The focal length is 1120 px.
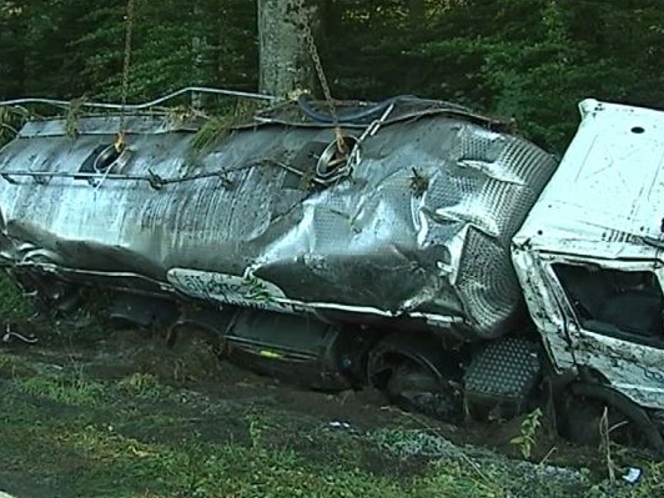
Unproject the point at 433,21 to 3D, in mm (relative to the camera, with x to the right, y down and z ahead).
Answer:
(1549, -3460, 17066)

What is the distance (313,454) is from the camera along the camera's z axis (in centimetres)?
688

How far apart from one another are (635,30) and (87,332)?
832 centimetres

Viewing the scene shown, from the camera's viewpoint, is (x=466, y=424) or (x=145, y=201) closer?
(x=466, y=424)

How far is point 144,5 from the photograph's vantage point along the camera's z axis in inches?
683

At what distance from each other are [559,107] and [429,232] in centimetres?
584

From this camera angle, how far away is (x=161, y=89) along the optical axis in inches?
626

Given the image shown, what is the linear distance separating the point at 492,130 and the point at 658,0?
9250mm

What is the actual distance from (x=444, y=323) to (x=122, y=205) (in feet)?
12.0

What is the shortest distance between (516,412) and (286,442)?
1701 mm

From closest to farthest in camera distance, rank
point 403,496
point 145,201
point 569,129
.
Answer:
point 403,496
point 145,201
point 569,129

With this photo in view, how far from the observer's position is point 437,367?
8.39m

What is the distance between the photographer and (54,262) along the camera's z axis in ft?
36.9

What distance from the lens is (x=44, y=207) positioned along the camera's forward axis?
441 inches

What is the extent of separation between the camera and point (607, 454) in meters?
6.86

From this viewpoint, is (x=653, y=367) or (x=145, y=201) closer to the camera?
(x=653, y=367)

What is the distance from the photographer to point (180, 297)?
1005cm

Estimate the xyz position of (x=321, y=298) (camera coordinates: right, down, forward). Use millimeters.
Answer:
(-80, 378, 8503)

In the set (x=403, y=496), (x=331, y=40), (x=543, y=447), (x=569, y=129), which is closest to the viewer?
(x=403, y=496)

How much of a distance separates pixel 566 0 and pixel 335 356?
870 cm

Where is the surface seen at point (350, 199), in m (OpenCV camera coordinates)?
(0.13, -0.37, 8.35)

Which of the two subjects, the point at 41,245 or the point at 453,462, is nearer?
the point at 453,462

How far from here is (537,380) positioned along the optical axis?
7.79 m
